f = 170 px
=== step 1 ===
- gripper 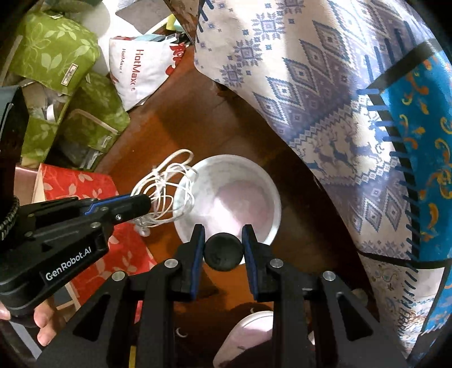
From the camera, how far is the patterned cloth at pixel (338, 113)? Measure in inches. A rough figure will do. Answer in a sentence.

Seen from the camera, the patterned cloth at pixel (338, 113) lies at a depth of 3 inches.

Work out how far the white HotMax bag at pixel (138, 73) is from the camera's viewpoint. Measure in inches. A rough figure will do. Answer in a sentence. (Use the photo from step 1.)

The white HotMax bag at pixel (138, 73) sits 19 inches from the camera.

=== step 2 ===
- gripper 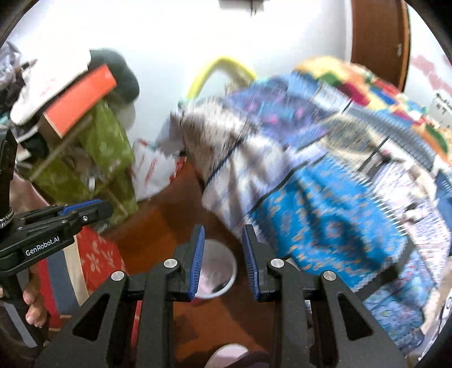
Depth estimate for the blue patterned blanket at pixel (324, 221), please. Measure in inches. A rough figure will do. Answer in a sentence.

The camera's distance to the blue patterned blanket at pixel (324, 221) comes out to 10 inches.

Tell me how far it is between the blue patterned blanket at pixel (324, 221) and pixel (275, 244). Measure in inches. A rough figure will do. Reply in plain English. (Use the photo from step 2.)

Straight-line distance, the blue patterned blanket at pixel (324, 221) to pixel (275, 244): 4 inches.

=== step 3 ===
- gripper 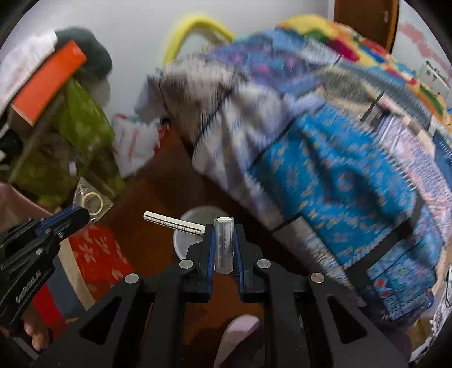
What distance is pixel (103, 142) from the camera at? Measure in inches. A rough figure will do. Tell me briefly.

Pixel (103, 142) lies at roughly 20 inches from the camera.

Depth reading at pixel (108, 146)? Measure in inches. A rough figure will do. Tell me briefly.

Measured from the camera, pixel (108, 146) is 29 inches away.

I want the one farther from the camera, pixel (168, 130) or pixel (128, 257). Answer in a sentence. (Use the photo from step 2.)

Between pixel (128, 257) and pixel (168, 130), the one that lies farther from the camera is pixel (128, 257).

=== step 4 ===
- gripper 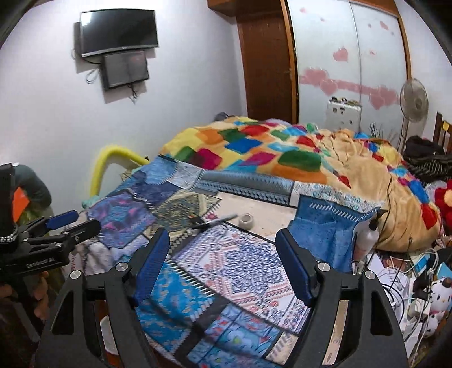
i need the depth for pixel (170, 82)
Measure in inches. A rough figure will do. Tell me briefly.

Pixel (170, 82) lies at roughly 57 inches from the camera.

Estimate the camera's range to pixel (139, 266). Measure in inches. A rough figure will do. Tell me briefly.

Pixel (139, 266) sits 3 inches from the camera.

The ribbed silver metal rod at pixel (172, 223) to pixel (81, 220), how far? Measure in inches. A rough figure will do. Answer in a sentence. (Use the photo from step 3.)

The real-world distance between the ribbed silver metal rod at pixel (172, 223) and pixel (81, 220) is approximately 4 inches.

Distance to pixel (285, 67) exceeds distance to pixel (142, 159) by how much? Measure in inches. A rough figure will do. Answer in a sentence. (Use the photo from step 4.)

How much farther pixel (285, 67) is than pixel (142, 159) from the camera: 28 inches.

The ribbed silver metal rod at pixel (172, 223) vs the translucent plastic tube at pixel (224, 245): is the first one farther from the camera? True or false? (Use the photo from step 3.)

true

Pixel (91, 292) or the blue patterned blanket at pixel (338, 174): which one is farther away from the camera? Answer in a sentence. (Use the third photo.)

Comparing pixel (91, 292) with the blue patterned blanket at pixel (338, 174), the object at greater depth is pixel (91, 292).

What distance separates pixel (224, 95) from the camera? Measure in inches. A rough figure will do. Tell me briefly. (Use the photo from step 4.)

Pixel (224, 95) appears at a camera distance of 90 inches.

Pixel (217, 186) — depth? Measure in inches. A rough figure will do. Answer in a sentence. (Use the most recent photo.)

Relative to the camera, pixel (217, 186) sits at a depth of 26 inches.

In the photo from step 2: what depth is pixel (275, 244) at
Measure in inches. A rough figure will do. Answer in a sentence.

Relative to the camera, pixel (275, 244) sits at a depth of 12 inches.

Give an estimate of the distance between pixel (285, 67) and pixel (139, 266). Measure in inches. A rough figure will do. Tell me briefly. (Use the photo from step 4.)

Straight-line distance, pixel (285, 67) to pixel (139, 266): 112 inches.

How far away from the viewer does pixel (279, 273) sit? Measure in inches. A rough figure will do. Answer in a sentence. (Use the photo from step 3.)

Relative to the camera, pixel (279, 273) sits at a depth of 3 inches.

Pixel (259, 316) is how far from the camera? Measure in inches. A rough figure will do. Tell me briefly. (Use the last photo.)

Pixel (259, 316) has a depth from the camera of 10 inches.

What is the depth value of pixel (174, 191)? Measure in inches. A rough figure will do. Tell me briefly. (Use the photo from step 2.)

Pixel (174, 191) is at a depth of 36 inches.

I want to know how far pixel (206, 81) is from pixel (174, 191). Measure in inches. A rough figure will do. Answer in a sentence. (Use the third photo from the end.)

Measured point to point, pixel (206, 81) and pixel (174, 191) are 30 inches apart.

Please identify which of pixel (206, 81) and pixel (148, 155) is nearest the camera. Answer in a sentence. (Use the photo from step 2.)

Measured from the camera, the closer of pixel (206, 81) and pixel (148, 155) is pixel (148, 155).

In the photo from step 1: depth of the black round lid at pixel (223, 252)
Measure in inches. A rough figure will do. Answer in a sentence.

The z-distance from the camera to the black round lid at pixel (223, 252) is 4 inches.

